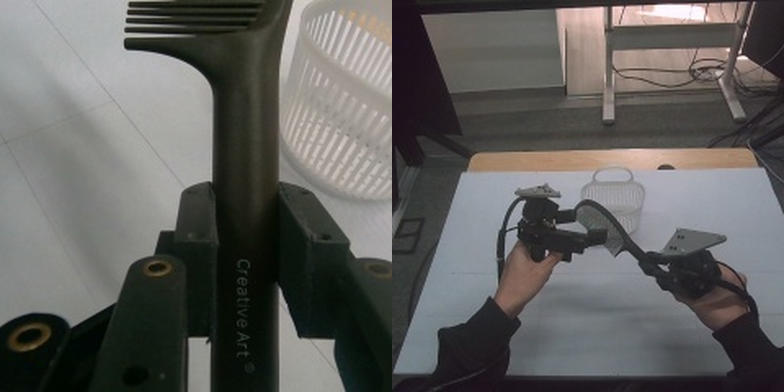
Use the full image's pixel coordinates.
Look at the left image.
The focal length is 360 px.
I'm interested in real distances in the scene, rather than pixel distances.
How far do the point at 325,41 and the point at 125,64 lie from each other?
181 mm

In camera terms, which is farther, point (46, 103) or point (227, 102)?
point (46, 103)

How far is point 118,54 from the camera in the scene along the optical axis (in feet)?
1.136

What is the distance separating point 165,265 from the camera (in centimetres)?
6.8

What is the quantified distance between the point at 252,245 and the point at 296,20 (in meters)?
0.401

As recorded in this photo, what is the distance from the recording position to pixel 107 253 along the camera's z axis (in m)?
0.231

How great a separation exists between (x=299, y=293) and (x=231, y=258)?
0.018 meters

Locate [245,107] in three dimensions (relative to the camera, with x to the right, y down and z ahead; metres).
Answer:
(0.011, -0.020, 0.080)

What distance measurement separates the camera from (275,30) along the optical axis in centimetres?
8.2

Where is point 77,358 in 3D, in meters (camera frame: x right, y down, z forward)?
(-0.020, 0.028, 0.062)

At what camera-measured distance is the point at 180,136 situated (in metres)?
0.293

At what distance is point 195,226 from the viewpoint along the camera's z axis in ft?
0.248

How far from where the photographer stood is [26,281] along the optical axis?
8.63 inches

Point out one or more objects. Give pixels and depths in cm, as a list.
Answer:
- dark comb (242, 123): 8.0 cm

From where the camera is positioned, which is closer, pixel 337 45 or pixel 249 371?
pixel 249 371

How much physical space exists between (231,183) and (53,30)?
1.168 feet

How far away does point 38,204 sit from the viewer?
24.9cm

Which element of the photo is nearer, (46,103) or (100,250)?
(100,250)
